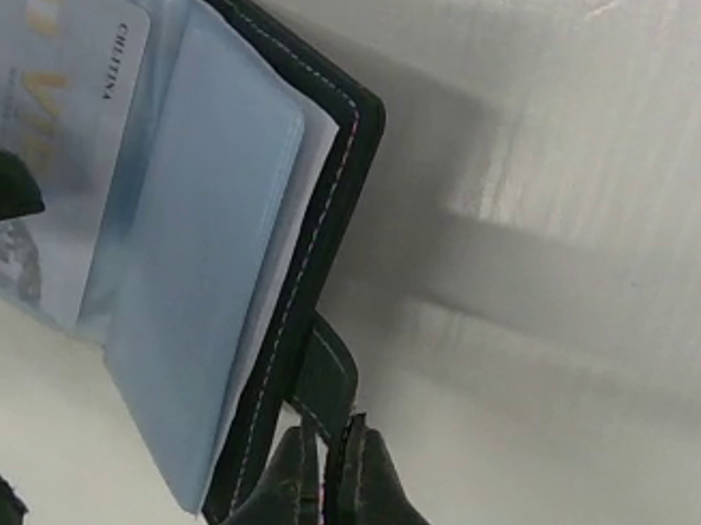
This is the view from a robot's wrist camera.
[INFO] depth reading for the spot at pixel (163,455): 7.3 inches
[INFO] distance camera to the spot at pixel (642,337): 6.8 inches
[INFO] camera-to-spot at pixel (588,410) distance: 7.2 inches
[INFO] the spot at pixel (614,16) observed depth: 6.3 inches
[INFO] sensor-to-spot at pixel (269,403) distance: 6.3 inches
